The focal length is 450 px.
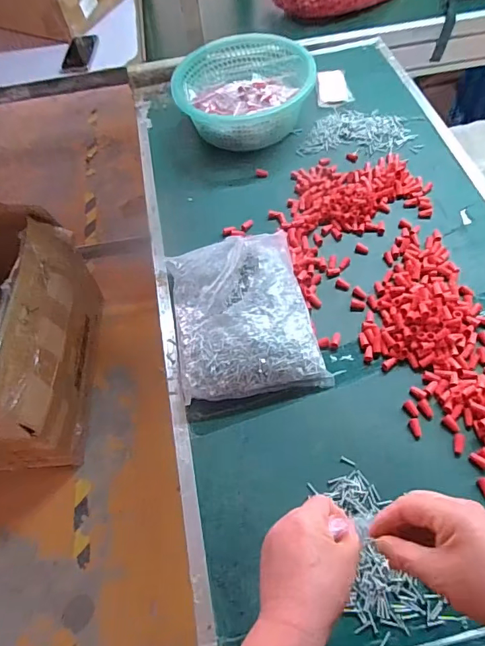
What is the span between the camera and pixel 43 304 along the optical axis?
3.898ft

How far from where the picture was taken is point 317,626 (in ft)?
1.108

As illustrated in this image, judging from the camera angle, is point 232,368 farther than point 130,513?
No

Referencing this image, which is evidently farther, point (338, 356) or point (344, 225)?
point (344, 225)

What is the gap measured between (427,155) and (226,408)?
61.3 centimetres

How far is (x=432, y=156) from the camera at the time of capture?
843 millimetres

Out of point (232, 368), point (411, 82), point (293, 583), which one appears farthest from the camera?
point (411, 82)

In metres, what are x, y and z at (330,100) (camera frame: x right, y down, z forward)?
(0.186, -0.470, 0.943)

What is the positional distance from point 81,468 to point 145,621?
17.48 inches

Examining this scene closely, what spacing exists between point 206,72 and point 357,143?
0.351 meters

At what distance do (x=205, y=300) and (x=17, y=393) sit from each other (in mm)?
642

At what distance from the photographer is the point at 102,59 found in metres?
1.123

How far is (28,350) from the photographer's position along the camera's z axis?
1091mm

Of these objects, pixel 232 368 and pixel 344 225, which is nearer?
pixel 232 368

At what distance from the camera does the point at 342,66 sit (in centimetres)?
99.4

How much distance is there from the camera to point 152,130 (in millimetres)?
975

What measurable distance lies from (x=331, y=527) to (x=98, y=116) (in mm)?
2408

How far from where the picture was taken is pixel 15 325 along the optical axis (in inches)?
42.67

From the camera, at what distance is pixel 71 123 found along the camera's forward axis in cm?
228.6

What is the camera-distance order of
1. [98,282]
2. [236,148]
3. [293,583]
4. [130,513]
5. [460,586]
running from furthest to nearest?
[98,282] > [130,513] > [236,148] > [293,583] > [460,586]

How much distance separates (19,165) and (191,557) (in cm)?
215.8

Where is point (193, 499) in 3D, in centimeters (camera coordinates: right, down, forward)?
(-6.1, 22.3, 56.7)

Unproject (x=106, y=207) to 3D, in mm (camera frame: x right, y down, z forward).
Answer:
(-600, -510, 1967)
